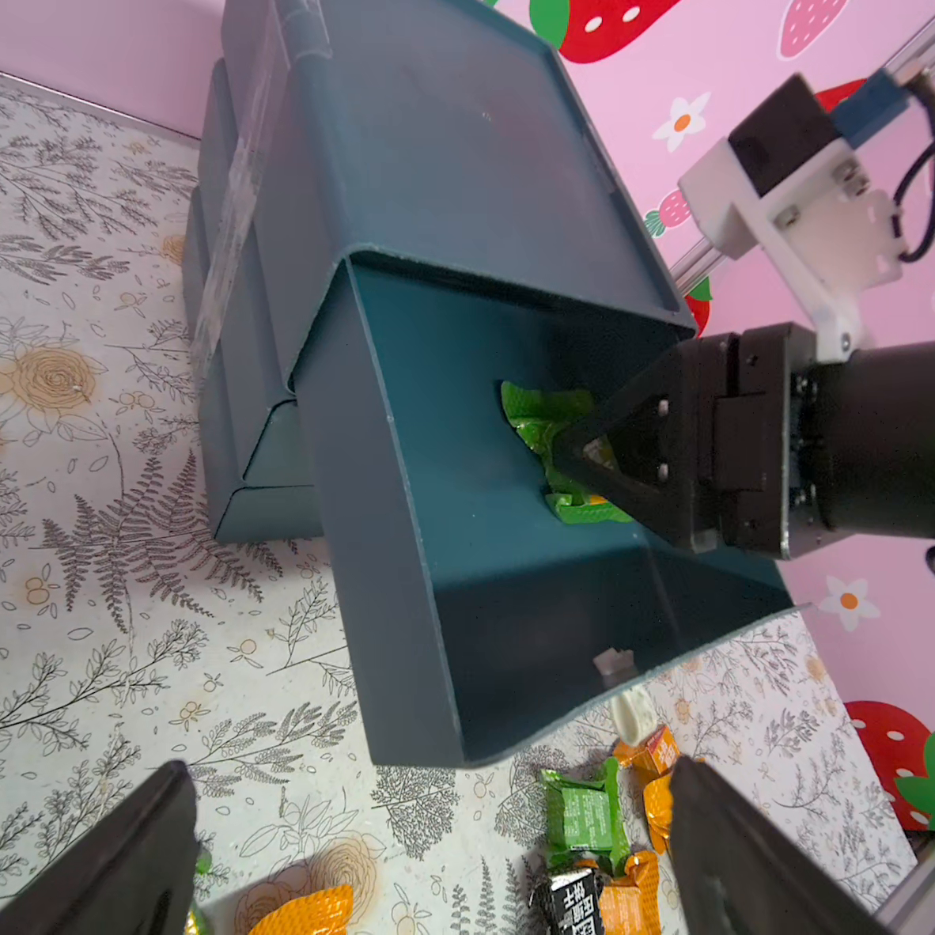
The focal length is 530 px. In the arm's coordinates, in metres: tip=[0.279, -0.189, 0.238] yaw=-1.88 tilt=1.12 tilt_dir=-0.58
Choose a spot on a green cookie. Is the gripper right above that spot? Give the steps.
Green cookie: pixel (541, 420)
Spot straight below the gripper: (219, 823)
Error right in the picture ~ 0.088 m
Error up in the picture ~ 0.153 m
Picture right, in the arm's axes = (cos(yaw), sin(yaw)) = (cos(-1.88), sin(-1.88)) = (-0.304, -0.953)
Picture up, in the arm's axes = (-sin(yaw), cos(yaw)) = (0.953, -0.304)
Move = error right * picture right + error up * picture up = 0.088 * (-0.304, -0.953) + 0.153 * (0.953, -0.304) = (0.119, -0.130) m
Goal = tip + move = (0.279, -0.189) + (0.119, -0.130) = (0.398, -0.319) m
Length of the move = sqrt(0.119**2 + (-0.130)**2) = 0.176 m
Lined up (within 0.02 m)? 0.176 >= 0.02, so no
